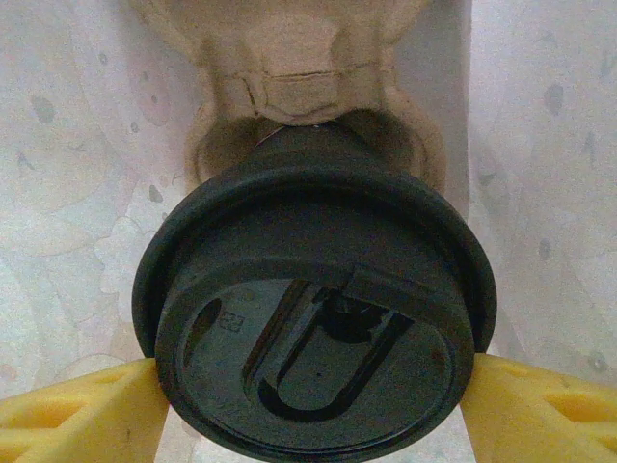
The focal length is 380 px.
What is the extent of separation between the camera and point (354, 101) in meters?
0.131

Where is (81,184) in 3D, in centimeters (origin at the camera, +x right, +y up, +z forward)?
(-6.8, 1.4, 11.1)

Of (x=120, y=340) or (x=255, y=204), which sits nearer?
(x=255, y=204)

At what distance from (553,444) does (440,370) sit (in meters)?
0.024

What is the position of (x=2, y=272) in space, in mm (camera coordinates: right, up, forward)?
(-72, -9, 87)

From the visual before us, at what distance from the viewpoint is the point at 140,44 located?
0.452ft

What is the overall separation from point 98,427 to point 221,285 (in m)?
0.032

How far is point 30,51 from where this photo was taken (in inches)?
3.90

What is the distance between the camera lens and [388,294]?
0.226ft

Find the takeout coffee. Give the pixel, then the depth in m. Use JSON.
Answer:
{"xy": [313, 318], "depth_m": 0.074}

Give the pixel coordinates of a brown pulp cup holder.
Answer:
(299, 68)

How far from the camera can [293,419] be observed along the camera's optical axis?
87 mm

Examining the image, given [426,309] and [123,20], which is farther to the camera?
[123,20]

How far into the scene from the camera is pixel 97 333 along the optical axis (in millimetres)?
109

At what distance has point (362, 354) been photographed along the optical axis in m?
0.078

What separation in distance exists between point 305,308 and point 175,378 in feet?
0.112

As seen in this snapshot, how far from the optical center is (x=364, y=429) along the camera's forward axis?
89 mm

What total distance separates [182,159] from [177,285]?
9.9cm
